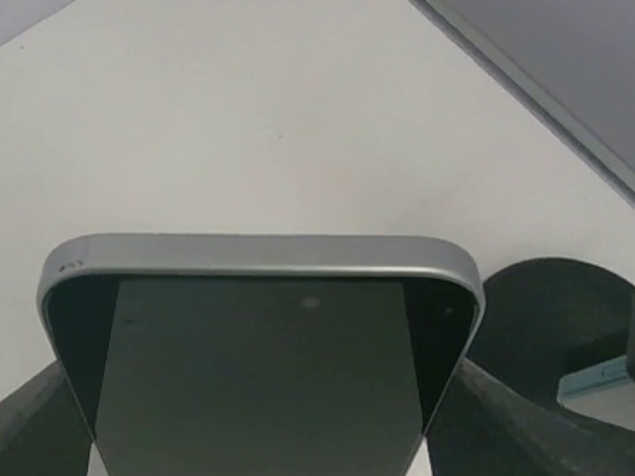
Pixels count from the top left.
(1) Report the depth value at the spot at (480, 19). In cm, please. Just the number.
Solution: 45.6
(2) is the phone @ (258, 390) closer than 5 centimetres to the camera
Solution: no
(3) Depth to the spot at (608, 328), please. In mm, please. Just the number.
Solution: 320
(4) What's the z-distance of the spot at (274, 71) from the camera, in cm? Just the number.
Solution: 37.9
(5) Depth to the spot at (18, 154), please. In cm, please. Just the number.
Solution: 34.1
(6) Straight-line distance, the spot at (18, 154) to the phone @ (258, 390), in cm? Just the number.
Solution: 27.6
